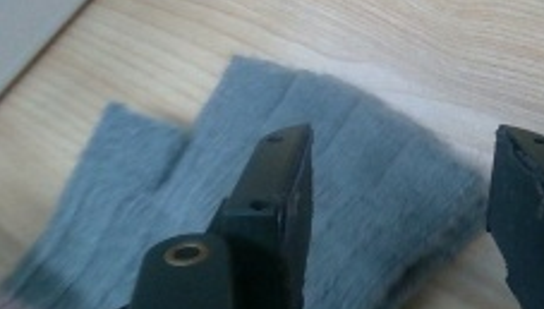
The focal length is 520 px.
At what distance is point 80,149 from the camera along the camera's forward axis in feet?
0.676

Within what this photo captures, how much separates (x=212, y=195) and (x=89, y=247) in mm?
43

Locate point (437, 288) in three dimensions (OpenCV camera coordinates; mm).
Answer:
(46, 38, 141)

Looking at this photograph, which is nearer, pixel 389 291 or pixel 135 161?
pixel 389 291

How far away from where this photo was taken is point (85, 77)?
22.2cm

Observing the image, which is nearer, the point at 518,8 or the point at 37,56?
the point at 518,8

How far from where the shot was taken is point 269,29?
0.201 metres

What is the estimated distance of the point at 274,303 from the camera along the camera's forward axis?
78 millimetres

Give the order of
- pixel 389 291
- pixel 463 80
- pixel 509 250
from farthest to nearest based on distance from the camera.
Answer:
pixel 463 80, pixel 389 291, pixel 509 250

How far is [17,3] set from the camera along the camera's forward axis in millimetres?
219

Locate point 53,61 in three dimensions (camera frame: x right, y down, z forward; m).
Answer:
(-0.089, -0.039, 0.232)

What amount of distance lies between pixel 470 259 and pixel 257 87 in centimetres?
9.1

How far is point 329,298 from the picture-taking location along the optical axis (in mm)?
144

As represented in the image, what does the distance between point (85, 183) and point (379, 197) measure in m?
0.102

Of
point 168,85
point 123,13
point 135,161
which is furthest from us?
point 123,13

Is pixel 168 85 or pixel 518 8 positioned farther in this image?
pixel 168 85

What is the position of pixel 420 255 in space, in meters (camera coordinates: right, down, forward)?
(0.042, 0.028, 0.142)

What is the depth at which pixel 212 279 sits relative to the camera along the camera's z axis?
6.8cm

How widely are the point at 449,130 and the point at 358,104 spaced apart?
1.20 inches

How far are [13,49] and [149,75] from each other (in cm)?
5.9

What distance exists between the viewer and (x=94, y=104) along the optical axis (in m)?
0.214

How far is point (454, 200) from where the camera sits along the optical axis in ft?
0.472

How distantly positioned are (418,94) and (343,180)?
4.0 centimetres
